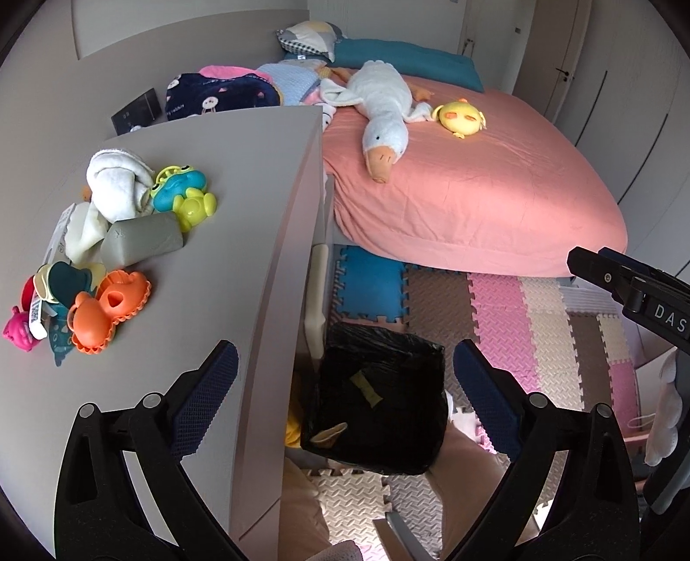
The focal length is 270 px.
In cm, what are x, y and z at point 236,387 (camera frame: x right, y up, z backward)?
(-6.2, -6.1, -13.6)

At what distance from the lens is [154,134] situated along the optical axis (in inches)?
12.34

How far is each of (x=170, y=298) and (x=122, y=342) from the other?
0.053m

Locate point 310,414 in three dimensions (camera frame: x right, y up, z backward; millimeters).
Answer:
(-83, -323, -588)

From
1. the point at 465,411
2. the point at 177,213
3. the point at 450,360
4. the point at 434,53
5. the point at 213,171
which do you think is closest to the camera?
the point at 177,213

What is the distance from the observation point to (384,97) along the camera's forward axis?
2.606 ft

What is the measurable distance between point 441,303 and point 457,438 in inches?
21.88

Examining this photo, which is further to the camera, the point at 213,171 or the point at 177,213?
the point at 213,171

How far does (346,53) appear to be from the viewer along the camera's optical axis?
1.279m

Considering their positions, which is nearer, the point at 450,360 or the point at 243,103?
the point at 243,103

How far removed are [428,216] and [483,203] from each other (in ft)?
0.631

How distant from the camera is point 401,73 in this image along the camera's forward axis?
135.4cm

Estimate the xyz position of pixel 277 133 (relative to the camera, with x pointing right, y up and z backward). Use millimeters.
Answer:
(-82, 177, -285)

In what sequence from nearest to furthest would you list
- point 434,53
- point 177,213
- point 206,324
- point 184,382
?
point 184,382 < point 206,324 < point 177,213 < point 434,53

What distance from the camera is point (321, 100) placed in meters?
0.818

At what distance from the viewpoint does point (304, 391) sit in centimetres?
78.9

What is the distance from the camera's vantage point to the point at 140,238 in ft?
0.490

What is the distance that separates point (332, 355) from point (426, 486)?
532 millimetres

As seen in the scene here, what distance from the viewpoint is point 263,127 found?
0.296 m

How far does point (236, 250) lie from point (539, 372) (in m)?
1.145

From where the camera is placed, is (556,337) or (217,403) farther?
(556,337)

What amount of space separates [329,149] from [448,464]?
2.897 ft

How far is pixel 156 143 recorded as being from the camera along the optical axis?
0.294 meters
